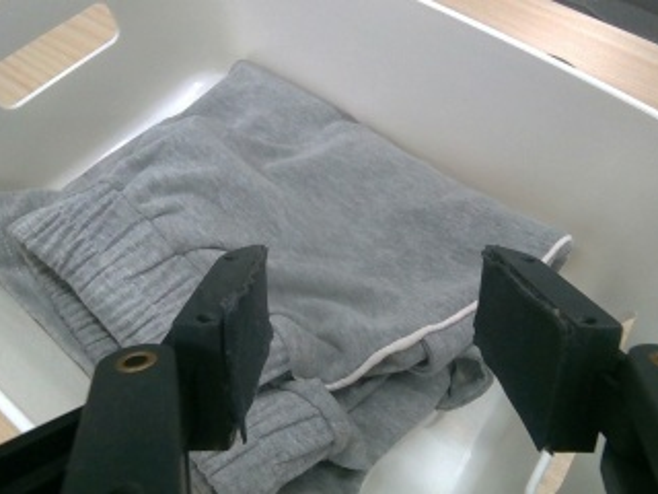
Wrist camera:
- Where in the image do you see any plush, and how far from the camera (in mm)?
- I don't see the plush anywhere in the frame.
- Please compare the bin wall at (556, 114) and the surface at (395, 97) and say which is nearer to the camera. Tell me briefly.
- The bin wall at (556, 114) is in front.
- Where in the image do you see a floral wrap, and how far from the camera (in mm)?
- I can't see the floral wrap here.
